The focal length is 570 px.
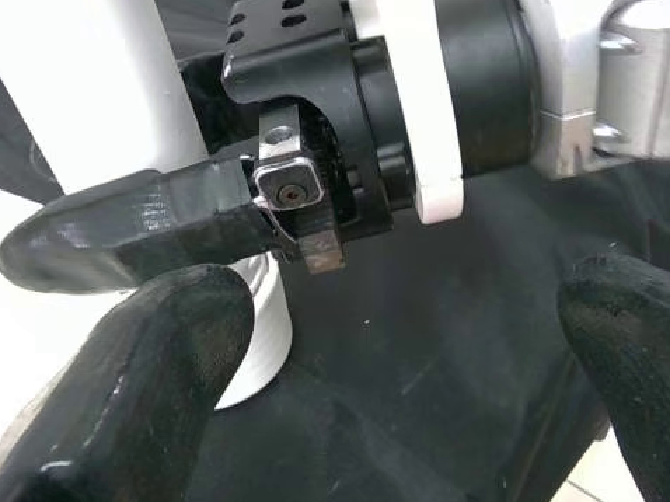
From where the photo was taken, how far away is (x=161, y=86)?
0.436 feet

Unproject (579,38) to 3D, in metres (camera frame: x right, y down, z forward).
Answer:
(0.047, -0.041, 0.107)

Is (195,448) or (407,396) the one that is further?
(407,396)

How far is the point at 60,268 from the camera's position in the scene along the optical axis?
129mm

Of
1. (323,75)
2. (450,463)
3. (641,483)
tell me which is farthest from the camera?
(450,463)

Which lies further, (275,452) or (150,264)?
(275,452)

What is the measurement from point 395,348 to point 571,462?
7.9 cm

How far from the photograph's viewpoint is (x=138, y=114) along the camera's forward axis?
5.18 inches

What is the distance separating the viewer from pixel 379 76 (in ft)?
0.38

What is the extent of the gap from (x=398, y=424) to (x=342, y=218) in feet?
0.38

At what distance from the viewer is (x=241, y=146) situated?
12.5 cm

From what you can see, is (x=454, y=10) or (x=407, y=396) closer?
(x=454, y=10)

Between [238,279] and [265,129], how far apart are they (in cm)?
3.5

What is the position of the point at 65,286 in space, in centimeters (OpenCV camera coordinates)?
(-6.3, 0.8, 13.5)

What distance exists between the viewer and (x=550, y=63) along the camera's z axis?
0.11m

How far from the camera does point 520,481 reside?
0.20 metres

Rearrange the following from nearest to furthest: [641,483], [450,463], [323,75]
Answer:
[641,483] → [323,75] → [450,463]

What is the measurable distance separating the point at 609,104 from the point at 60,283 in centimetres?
12.8

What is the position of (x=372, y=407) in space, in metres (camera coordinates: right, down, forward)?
(0.015, 0.060, 0.222)

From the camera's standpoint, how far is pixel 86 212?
0.405 feet

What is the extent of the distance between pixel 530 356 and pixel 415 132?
0.471 ft

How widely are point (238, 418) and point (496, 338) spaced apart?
0.358 feet

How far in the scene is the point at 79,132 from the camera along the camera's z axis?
132 mm
